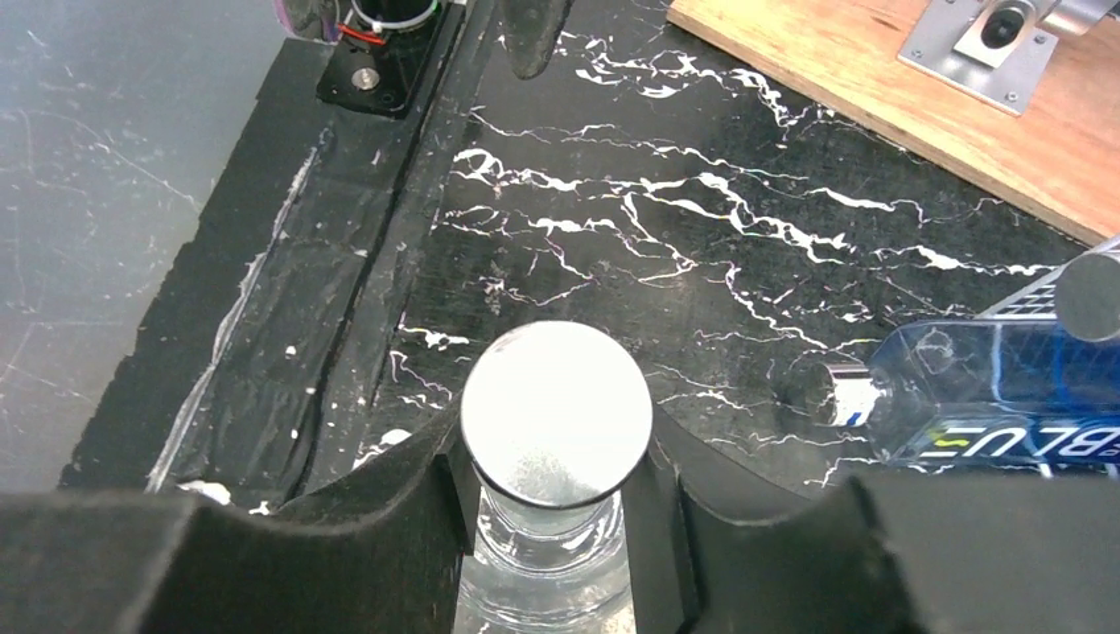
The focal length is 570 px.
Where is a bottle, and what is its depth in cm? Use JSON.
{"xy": [985, 390], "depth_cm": 27.2}
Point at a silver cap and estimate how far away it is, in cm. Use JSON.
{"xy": [558, 403], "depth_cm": 9.7}
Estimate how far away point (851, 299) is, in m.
0.377
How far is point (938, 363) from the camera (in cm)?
28.1
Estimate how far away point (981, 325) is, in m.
0.297
